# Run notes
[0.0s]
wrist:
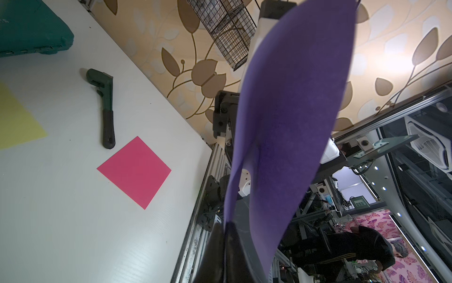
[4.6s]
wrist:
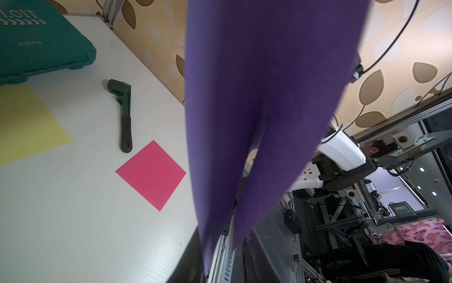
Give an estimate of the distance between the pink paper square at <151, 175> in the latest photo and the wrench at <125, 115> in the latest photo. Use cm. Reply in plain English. The estimated distance from the wrench at <125, 115> in the latest photo to the pink paper square at <151, 175> in the latest photo is 18.1 cm.
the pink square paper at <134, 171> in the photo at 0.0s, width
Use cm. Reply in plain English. Side to side, the width of the pink square paper at <134, 171> in the photo at 0.0s is about 14.5 cm.
